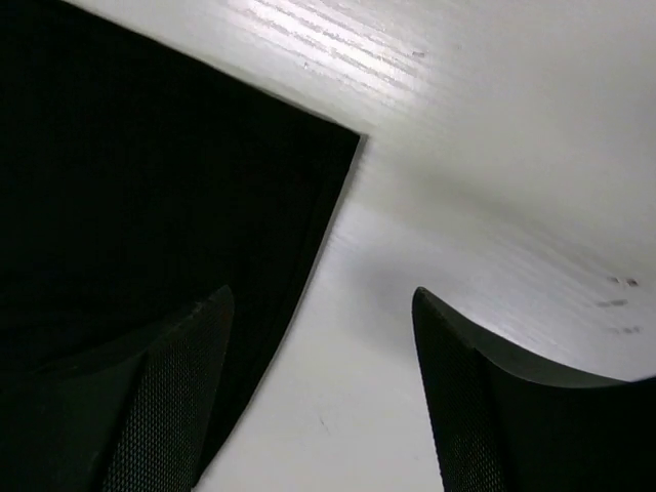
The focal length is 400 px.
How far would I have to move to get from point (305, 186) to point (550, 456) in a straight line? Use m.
0.157 meters
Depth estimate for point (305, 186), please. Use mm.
195 millimeters
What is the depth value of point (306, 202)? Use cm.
19.8 centimeters
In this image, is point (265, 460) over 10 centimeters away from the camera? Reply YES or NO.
YES
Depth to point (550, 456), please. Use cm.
5.7 centimeters
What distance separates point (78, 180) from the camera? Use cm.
24.2 centimeters
